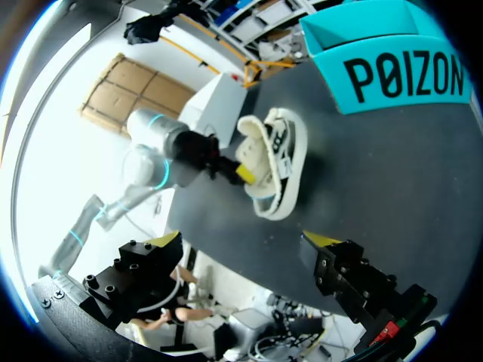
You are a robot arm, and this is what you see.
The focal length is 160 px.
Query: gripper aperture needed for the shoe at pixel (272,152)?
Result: 0.119m.
